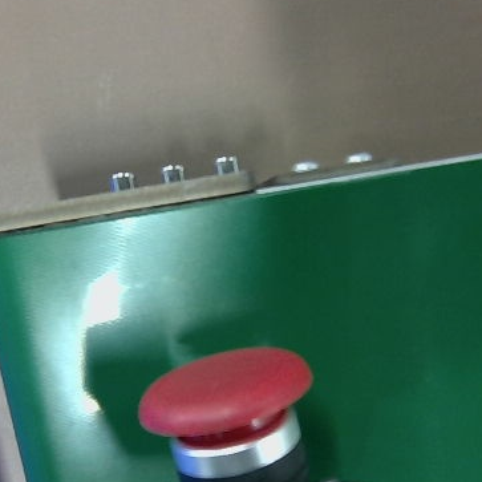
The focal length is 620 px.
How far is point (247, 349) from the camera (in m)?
0.164
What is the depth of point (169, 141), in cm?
22.8
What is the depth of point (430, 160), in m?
0.231
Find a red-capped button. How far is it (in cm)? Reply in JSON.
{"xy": [222, 392], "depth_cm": 14.2}
